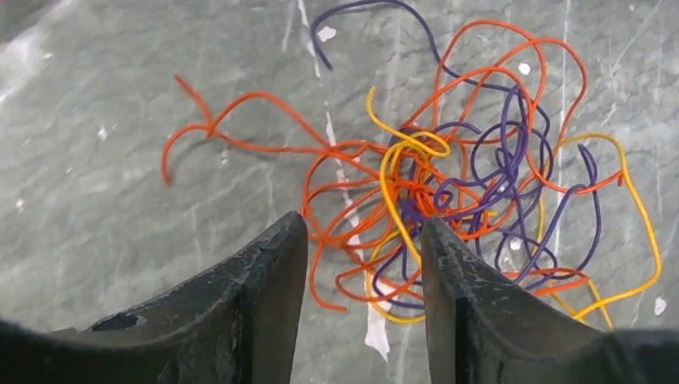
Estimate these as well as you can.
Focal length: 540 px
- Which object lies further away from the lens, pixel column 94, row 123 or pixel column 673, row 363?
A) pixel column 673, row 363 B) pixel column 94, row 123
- B
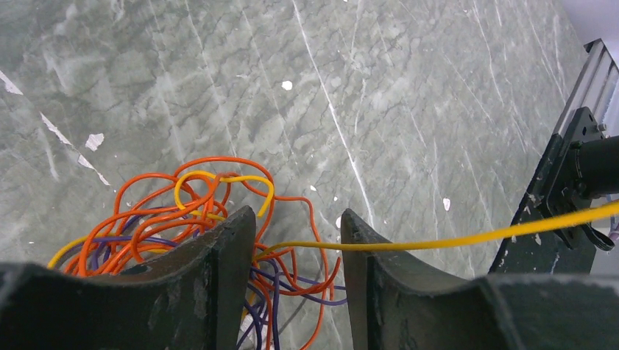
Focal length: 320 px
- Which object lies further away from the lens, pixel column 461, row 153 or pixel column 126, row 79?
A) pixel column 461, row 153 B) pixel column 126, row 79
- A
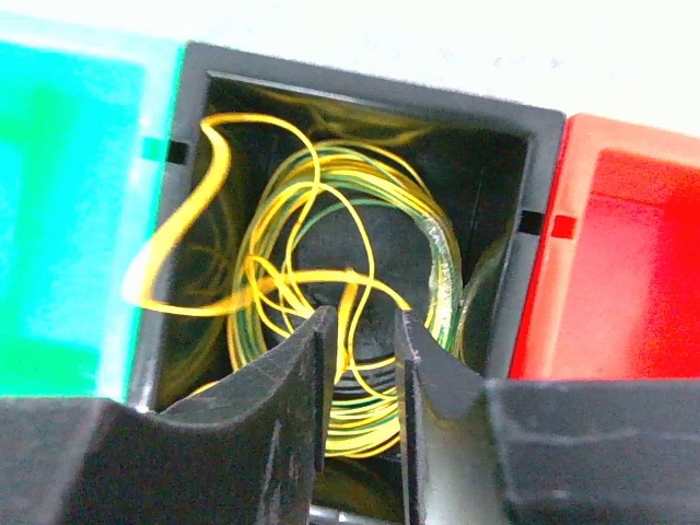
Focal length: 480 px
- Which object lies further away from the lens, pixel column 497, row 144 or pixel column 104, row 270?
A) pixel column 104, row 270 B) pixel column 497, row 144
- A
